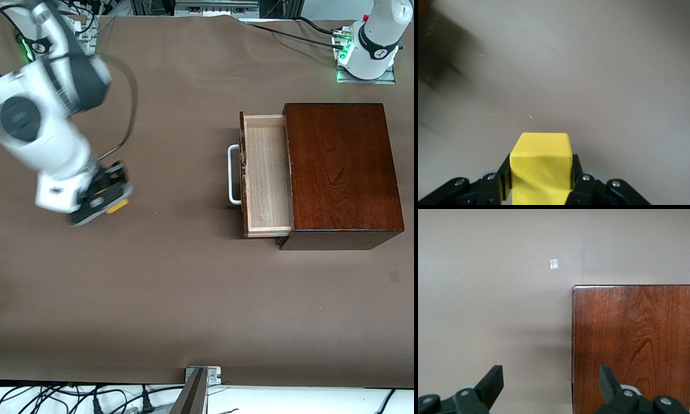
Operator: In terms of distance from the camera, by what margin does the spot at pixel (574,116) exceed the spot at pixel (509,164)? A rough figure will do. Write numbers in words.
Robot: two hundred fifty-eight millimetres
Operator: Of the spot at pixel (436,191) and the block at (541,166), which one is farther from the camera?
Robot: the block at (541,166)
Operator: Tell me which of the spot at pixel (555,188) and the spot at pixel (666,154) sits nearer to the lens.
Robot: the spot at pixel (555,188)
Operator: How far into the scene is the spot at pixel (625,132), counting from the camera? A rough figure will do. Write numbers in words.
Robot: three hundred ninety-three millimetres
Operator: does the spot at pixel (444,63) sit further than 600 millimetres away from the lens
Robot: no
